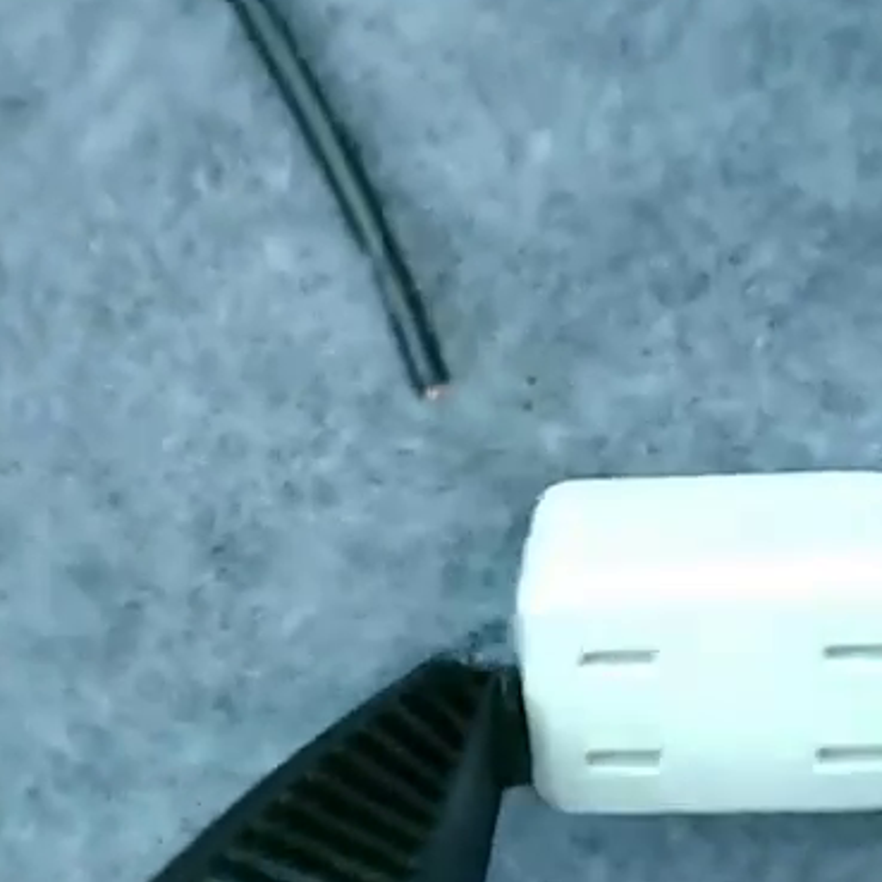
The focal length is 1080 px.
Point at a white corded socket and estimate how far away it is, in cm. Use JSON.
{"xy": [804, 641], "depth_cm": 10.2}
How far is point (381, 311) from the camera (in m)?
0.116
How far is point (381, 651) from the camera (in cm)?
12.5
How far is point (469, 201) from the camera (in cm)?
11.2
